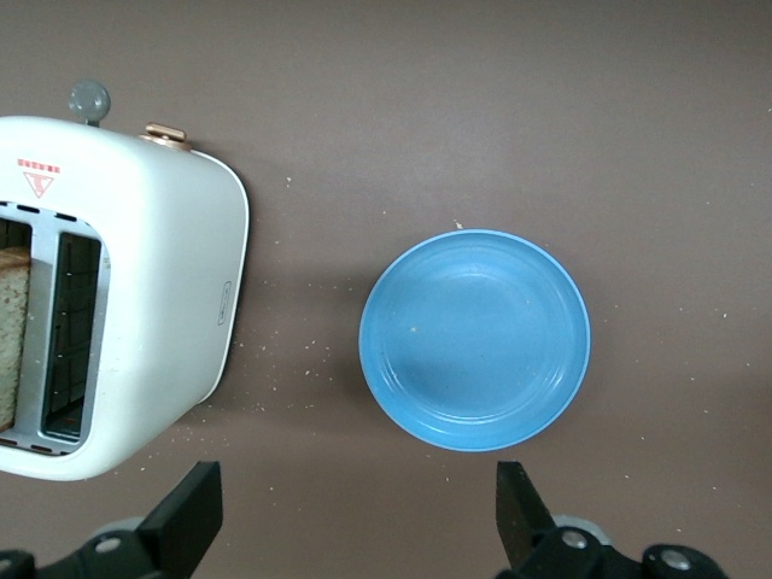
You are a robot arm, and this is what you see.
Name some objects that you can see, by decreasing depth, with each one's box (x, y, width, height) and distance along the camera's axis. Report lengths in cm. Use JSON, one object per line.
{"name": "blue plate", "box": [359, 229, 231, 222], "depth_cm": 42.4}
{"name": "white toaster", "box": [0, 117, 248, 363], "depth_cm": 26.8}
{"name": "bread slice", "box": [0, 247, 30, 185], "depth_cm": 26.5}

